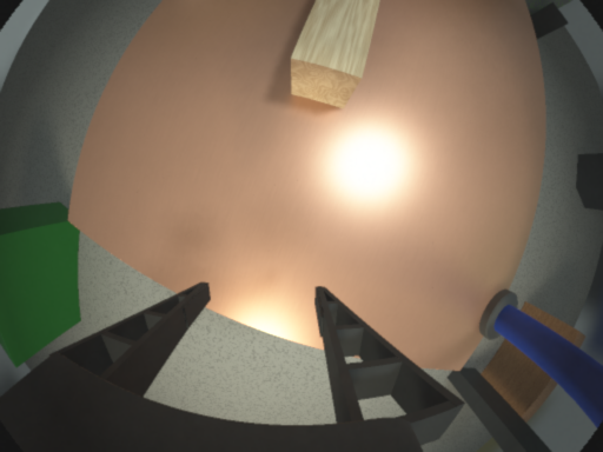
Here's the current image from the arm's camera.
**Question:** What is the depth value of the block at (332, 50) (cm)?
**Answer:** 13.7 centimeters

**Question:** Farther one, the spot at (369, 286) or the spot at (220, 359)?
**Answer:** the spot at (220, 359)

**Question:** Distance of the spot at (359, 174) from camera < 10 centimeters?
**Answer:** no

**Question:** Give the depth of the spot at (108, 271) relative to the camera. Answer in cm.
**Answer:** 83.9 centimeters

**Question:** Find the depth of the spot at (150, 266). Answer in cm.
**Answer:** 22.7 centimeters

